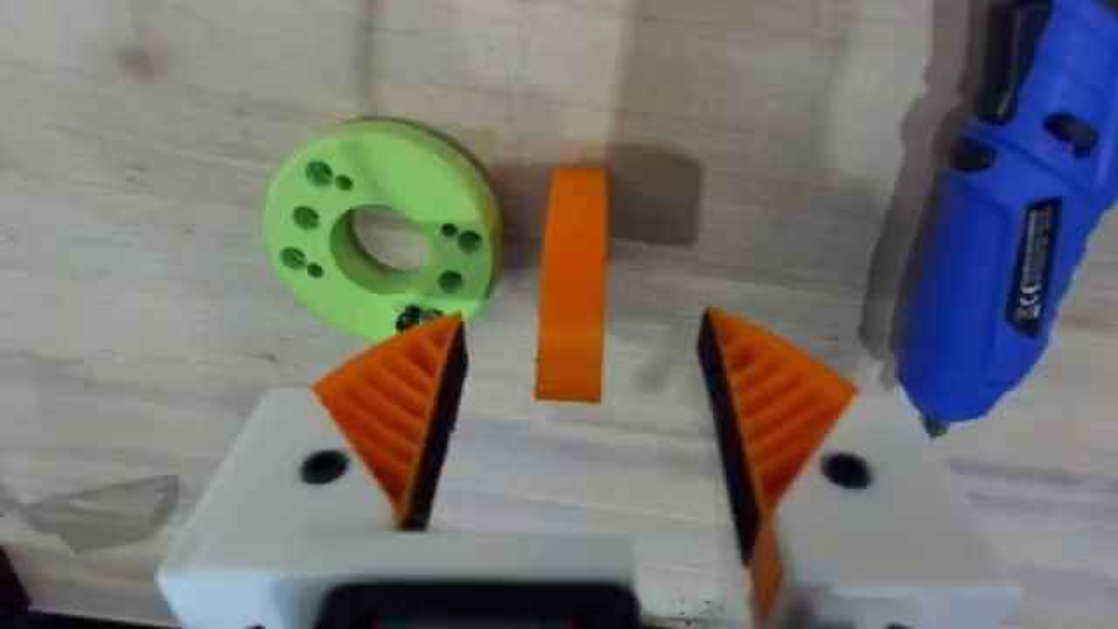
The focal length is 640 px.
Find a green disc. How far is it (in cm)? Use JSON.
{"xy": [381, 165], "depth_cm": 22.1}
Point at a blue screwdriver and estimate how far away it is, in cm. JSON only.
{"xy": [1031, 180], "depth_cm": 19.3}
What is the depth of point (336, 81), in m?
0.23
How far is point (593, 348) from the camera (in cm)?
18.1
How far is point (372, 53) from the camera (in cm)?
22.1
